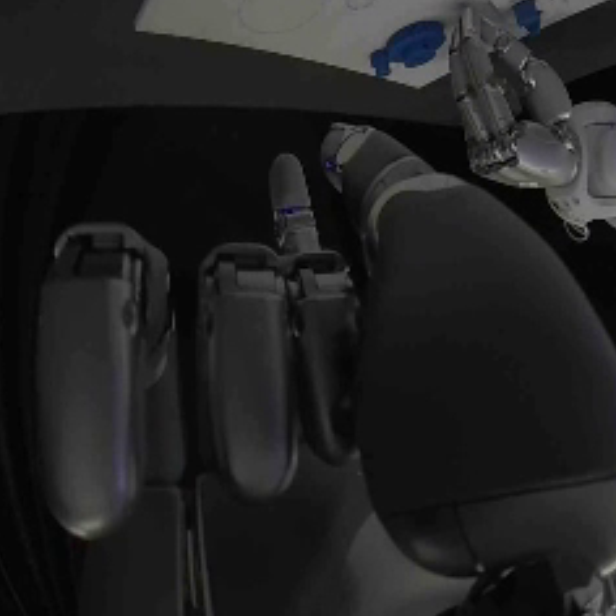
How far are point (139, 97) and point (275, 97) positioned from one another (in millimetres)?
155

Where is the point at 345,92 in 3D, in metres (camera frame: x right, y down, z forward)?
(0.044, -0.219, 0.409)

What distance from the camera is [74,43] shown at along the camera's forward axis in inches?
7.06

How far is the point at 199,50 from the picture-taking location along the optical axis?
0.788 ft

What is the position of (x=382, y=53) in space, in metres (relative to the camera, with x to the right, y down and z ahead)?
(0.068, -0.197, 0.295)

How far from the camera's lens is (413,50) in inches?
10.97

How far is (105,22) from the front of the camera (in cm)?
17.4

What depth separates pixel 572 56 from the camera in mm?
403

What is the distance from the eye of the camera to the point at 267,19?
215 mm

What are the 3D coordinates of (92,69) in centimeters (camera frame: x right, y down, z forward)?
(-16.7, -13.0, 21.2)

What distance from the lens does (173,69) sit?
9.90 inches

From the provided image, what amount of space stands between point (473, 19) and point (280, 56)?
181 millimetres

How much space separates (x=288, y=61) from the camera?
0.966 feet

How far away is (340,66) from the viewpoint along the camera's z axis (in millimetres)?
314

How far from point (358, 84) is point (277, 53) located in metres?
0.152
